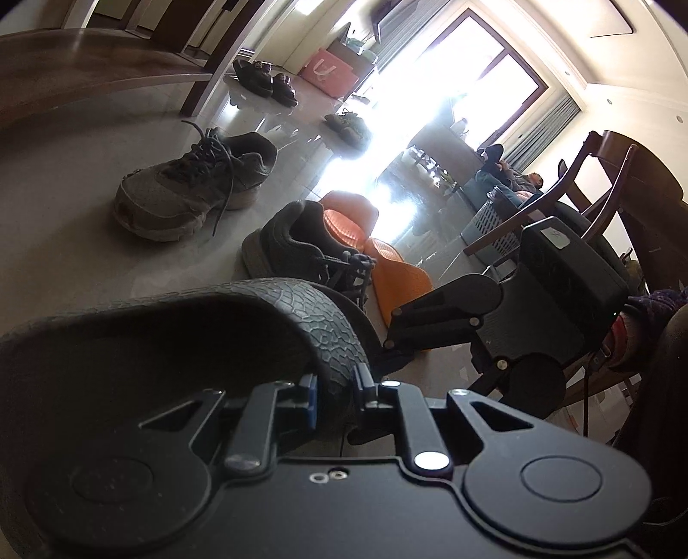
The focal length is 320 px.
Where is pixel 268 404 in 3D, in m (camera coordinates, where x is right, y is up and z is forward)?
(-0.020, -0.031, 0.085)

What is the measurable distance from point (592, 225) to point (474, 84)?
374.1 cm

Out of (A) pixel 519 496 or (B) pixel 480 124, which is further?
(B) pixel 480 124

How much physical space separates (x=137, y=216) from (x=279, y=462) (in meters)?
0.26

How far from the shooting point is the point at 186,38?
38.3cm

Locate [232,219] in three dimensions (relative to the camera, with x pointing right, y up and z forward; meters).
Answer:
(-0.130, 0.090, 0.367)

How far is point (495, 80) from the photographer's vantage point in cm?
313.3

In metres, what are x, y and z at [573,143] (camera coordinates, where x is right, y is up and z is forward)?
(3.147, 2.012, 3.113)

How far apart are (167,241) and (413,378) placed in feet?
1.09

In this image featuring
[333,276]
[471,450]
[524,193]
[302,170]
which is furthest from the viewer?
[524,193]

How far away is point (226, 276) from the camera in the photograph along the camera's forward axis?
30.5 centimetres

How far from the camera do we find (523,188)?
2.83 m

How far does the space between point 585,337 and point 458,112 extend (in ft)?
13.20

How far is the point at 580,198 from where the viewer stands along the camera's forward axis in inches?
52.75

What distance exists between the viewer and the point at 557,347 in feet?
0.53

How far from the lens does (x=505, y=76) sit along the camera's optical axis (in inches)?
120.72

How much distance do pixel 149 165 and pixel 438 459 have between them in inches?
16.26

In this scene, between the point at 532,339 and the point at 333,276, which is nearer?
the point at 532,339

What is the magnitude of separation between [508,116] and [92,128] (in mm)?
4579

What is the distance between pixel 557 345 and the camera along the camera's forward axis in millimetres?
161

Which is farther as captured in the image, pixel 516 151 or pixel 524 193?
pixel 516 151

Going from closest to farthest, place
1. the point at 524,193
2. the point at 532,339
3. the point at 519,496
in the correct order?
the point at 519,496 < the point at 532,339 < the point at 524,193

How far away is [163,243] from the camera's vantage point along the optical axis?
0.902 ft
